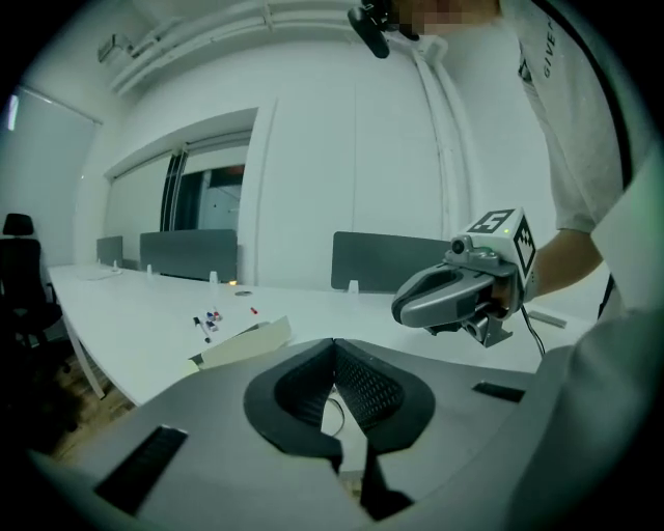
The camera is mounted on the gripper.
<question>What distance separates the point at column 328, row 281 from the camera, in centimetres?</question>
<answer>It's 77.2 centimetres away.</answer>
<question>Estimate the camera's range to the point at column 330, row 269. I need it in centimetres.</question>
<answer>Around 77.0 centimetres.</answer>
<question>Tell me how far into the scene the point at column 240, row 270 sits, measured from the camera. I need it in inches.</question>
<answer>About 28.4 inches from the camera.</answer>
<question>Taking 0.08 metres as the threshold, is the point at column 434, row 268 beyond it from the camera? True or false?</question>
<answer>True.</answer>
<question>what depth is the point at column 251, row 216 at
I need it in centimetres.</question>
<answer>Estimated at 71.0 centimetres.</answer>
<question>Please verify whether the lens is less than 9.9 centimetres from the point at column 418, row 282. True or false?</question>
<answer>False.</answer>
